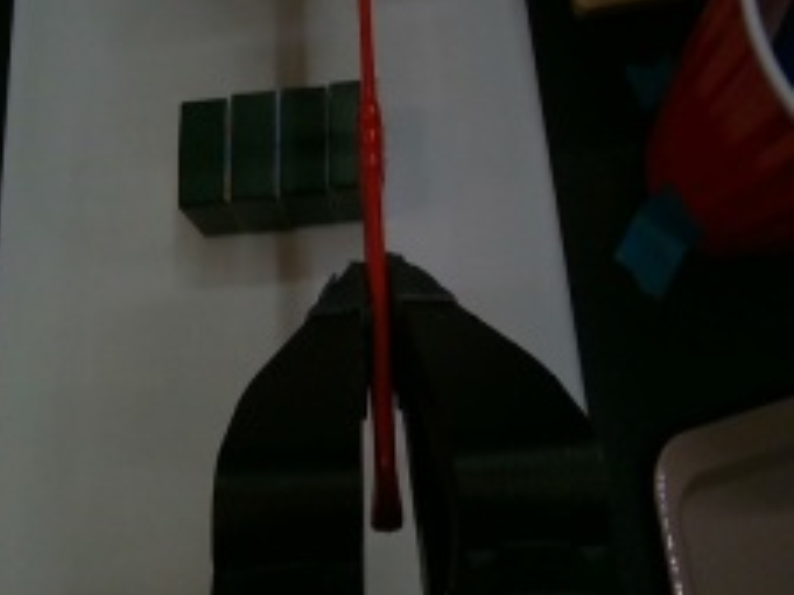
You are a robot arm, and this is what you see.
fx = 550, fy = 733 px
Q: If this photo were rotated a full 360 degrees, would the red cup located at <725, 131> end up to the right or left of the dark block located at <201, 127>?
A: right
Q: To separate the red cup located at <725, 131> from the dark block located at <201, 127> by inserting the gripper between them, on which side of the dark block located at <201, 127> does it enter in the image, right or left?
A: right
